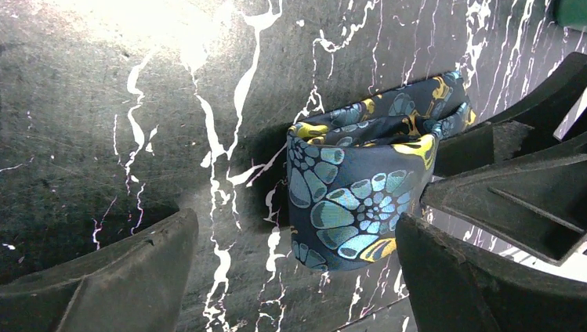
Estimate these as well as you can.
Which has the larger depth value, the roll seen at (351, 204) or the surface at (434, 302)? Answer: the roll seen at (351, 204)
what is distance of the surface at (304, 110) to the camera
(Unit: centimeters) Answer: roughly 18.7 cm
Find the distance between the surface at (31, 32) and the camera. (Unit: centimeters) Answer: roughly 10.7 cm
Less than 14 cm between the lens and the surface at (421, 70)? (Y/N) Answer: N
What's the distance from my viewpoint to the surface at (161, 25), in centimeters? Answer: roughly 13.1 cm
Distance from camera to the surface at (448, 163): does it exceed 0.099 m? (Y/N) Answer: Y
